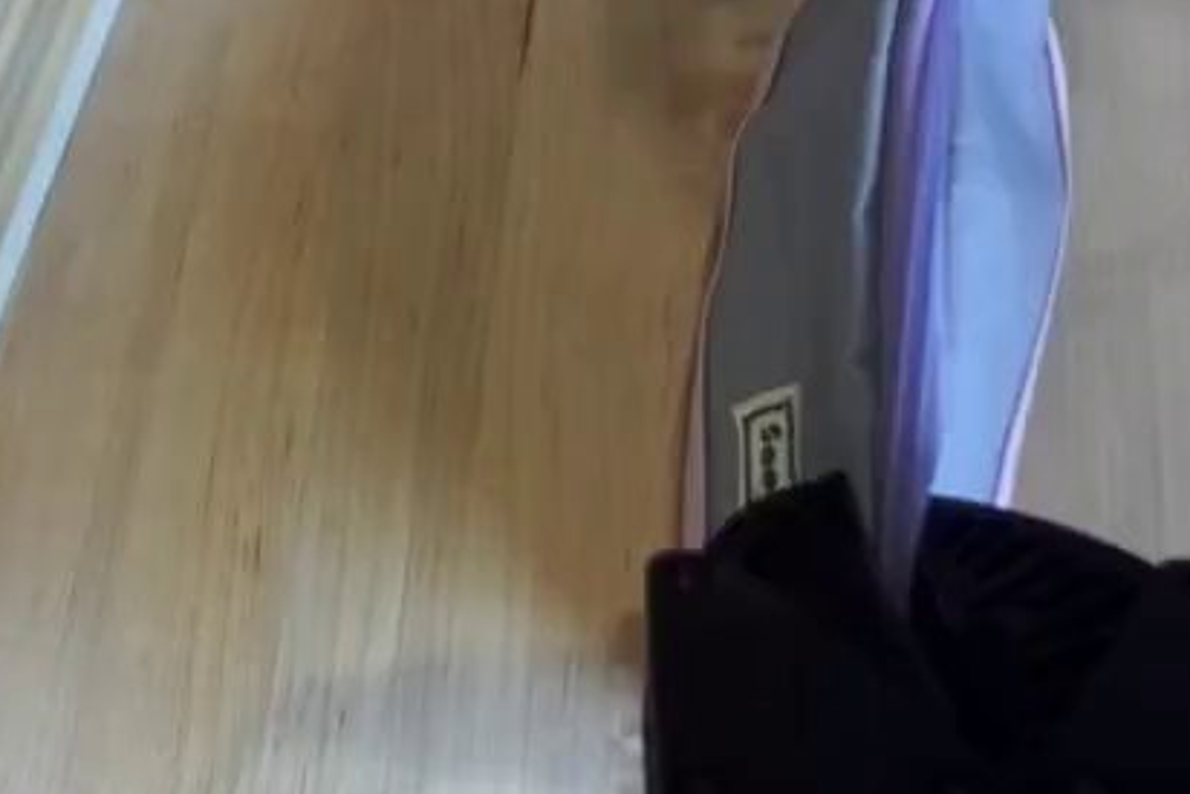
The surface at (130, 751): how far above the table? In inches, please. Its height is 0.0 inches.
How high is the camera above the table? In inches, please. The camera is at 10.9 inches.
